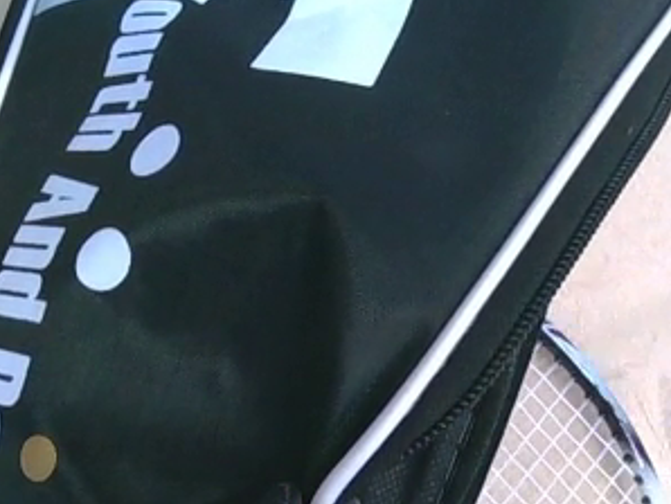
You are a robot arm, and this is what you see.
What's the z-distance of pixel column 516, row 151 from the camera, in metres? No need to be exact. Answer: 0.16 metres.
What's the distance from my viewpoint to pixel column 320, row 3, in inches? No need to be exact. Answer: 7 inches.
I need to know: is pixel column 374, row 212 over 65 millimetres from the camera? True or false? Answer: True.
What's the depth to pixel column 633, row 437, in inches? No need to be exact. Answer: 13 inches.
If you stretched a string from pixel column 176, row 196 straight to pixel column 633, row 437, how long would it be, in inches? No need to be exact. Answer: 9 inches.
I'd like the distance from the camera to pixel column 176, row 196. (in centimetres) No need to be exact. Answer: 18 centimetres.
